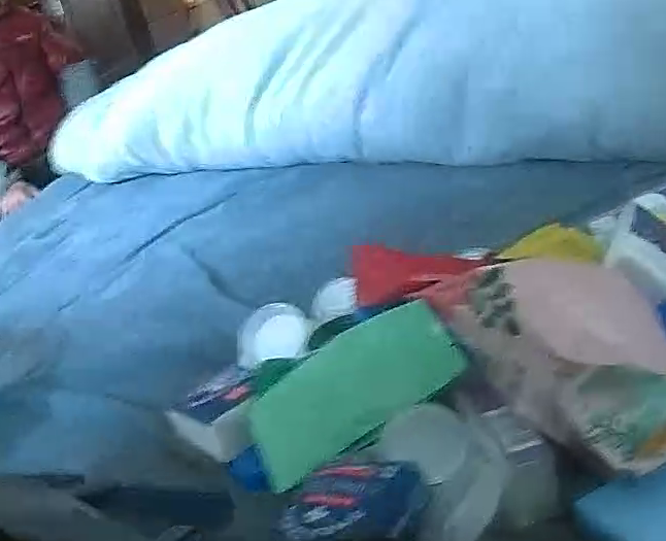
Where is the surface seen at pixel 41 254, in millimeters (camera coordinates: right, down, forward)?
(-402, -29, 1007)

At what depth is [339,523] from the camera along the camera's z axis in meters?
0.261

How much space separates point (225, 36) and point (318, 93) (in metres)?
0.199

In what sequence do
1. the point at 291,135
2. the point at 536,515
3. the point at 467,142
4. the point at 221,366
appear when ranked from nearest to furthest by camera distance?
the point at 536,515
the point at 221,366
the point at 467,142
the point at 291,135

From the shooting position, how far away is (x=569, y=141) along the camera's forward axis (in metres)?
0.637

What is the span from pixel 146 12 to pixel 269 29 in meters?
2.821

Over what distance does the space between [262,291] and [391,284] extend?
0.239m

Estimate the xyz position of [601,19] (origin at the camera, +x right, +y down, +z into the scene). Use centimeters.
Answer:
(21.7, -21.5, 59.2)

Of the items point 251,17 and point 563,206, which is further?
point 251,17

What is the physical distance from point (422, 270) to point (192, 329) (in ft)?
0.810

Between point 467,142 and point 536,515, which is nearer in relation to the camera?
point 536,515

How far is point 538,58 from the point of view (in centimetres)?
64.0

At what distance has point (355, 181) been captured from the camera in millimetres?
796

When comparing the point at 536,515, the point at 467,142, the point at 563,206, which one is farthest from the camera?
the point at 467,142

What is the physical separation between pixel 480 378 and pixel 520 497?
5.7 centimetres

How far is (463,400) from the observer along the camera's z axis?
31.4 centimetres

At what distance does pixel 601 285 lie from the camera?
0.908 feet

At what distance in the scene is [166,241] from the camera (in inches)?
32.74

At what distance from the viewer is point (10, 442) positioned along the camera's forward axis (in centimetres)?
49.9

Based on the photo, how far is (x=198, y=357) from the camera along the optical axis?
51.5 centimetres

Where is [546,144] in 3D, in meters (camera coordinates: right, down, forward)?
(0.186, -0.114, 0.658)

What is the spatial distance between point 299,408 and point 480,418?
8.9 centimetres
